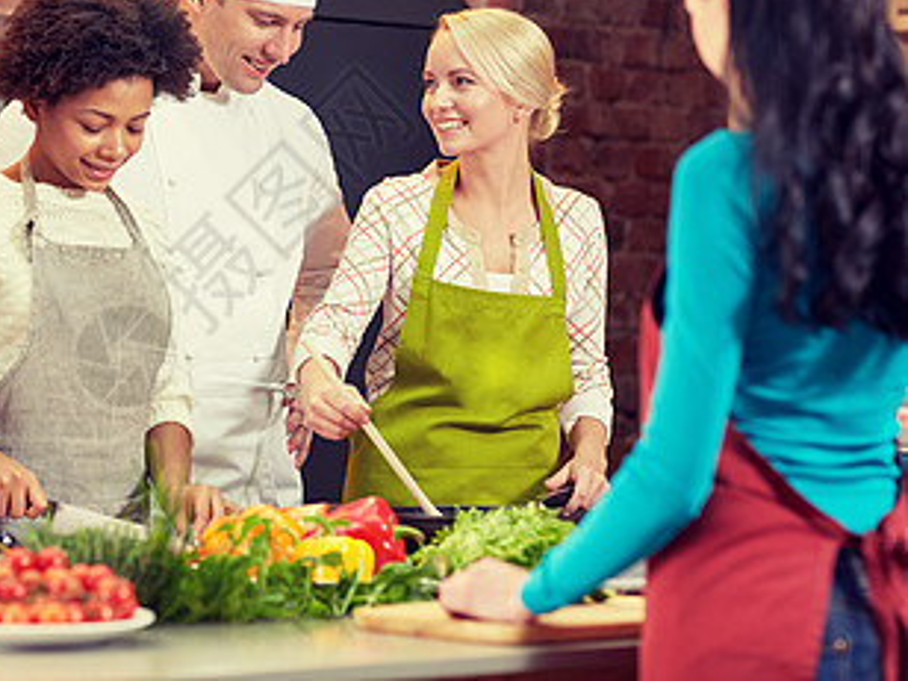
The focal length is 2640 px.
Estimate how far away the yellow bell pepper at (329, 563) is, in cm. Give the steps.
Edges: (294, 557), (375, 557)
Physical size ≈ 8.6 cm
Size in the image = 375 − 294 = 81 px
Distance = focal length × physical size ÷ size in the image = 2640 × 8.6 ÷ 81 = 280.3 cm
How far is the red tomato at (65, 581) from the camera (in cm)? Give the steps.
Edges: (43, 583), (81, 583)
Physical size ≈ 3.5 cm
Size in the image = 81 − 43 = 38 px
Distance = focal length × physical size ÷ size in the image = 2640 × 3.5 ÷ 38 = 243.2 cm
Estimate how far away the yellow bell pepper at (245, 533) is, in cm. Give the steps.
Edges: (204, 530), (304, 537)
Physical size ≈ 10.8 cm
Size in the image = √((304 − 204)² + (537 − 530)²) = 100 px
Distance = focal length × physical size ÷ size in the image = 2640 × 10.8 ÷ 100 = 285.1 cm
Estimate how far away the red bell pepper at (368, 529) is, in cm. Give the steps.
Edges: (356, 500), (380, 568)
Physical size ≈ 8.0 cm
Size in the image = √((380 − 356)² + (568 − 500)²) = 72 px
Distance = focal length × physical size ÷ size in the image = 2640 × 8.0 ÷ 72 = 293.3 cm
